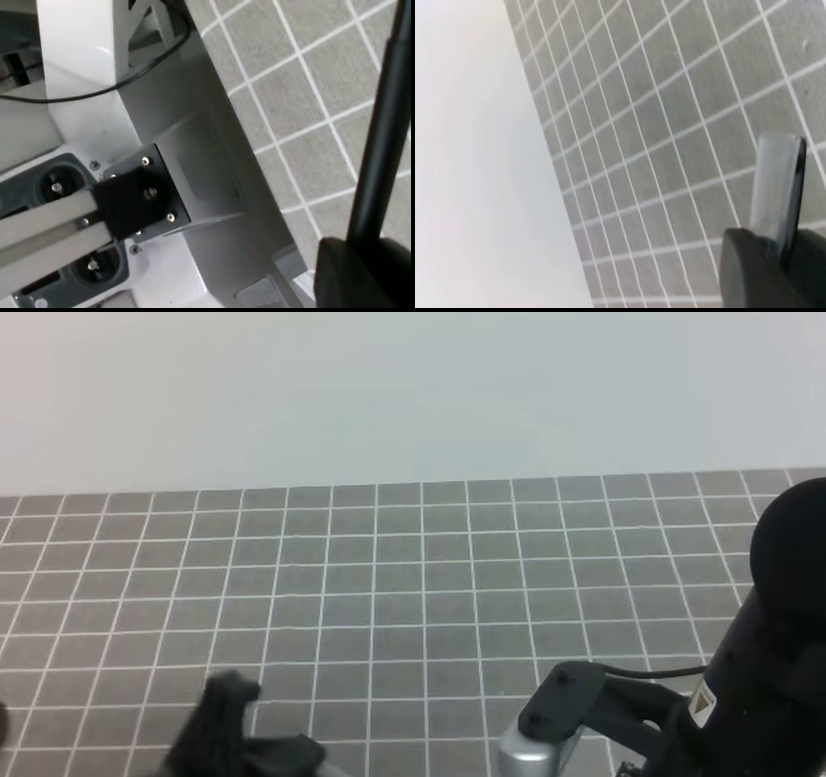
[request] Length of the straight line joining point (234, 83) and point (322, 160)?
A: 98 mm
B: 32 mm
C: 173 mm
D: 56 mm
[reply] A
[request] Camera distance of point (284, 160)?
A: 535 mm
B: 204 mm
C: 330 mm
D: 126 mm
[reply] C
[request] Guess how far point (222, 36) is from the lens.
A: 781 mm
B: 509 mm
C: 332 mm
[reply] C
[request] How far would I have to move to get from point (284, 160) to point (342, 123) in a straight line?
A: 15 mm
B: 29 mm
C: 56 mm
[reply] C
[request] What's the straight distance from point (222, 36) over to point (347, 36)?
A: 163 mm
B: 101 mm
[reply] B
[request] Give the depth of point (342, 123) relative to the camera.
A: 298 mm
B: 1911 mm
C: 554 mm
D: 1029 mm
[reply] A
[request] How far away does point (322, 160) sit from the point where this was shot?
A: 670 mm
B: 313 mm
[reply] B
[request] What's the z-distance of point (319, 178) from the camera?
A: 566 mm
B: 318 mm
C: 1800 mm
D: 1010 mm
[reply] B
